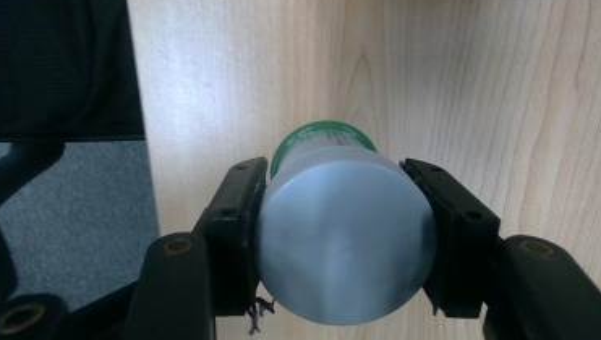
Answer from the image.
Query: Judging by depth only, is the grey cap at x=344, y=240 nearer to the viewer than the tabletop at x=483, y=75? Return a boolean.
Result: True
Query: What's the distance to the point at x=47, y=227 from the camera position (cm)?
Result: 90 centimeters
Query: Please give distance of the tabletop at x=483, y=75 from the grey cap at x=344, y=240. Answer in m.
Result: 0.18 meters
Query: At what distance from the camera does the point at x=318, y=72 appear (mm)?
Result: 202 millimeters
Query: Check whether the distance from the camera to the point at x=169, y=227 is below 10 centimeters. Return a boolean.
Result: False
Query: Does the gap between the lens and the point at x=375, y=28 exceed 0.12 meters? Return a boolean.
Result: True
